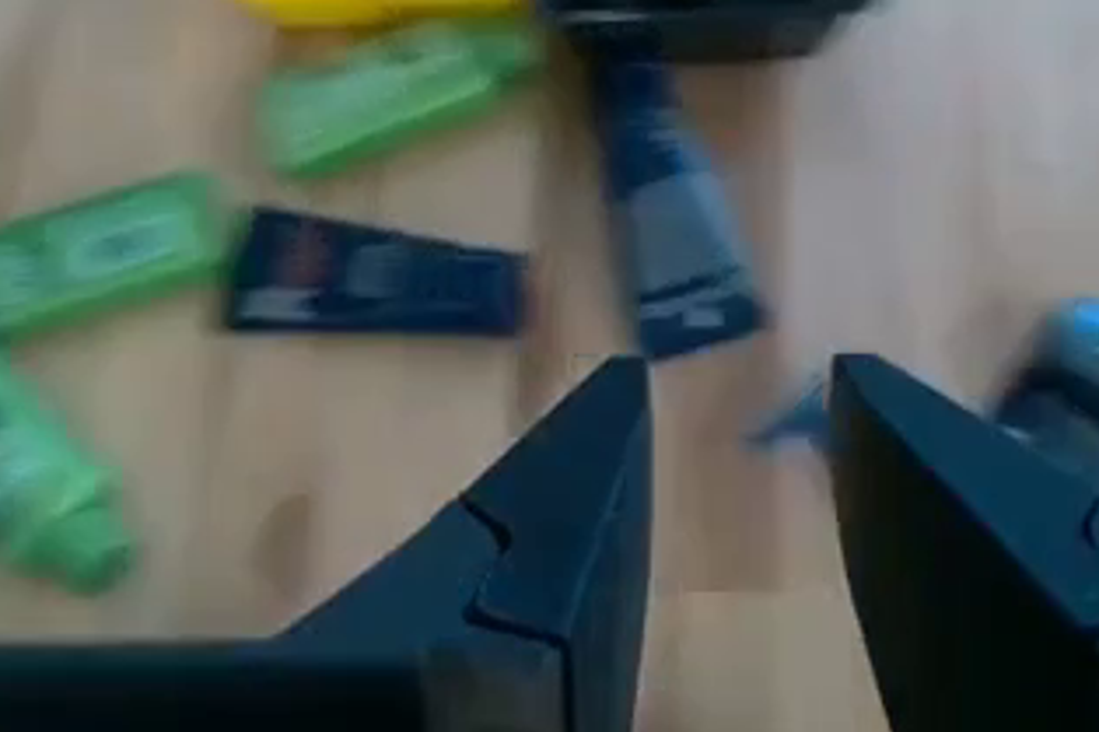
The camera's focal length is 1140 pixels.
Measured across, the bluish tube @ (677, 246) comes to 0.038 m.
